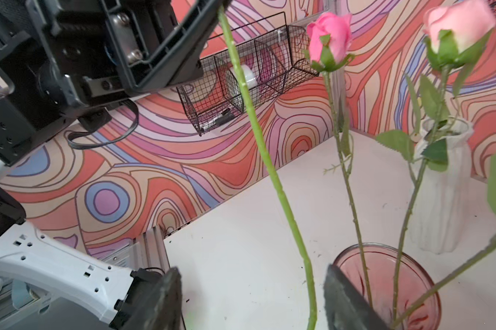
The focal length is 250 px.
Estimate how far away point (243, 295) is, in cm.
50.2
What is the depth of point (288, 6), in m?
0.729
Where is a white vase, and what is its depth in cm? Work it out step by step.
Position in the image: (437, 222)
Edge pixels: (428, 250), (467, 121)
Size in pixels = √((467 − 428)² + (250 − 121)²) = 135 px
Real size ≈ 24.3 cm
Depth = focal length × real size / size in pixels = 250 × 24.3 / 135 = 45.0 cm
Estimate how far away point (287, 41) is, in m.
0.737
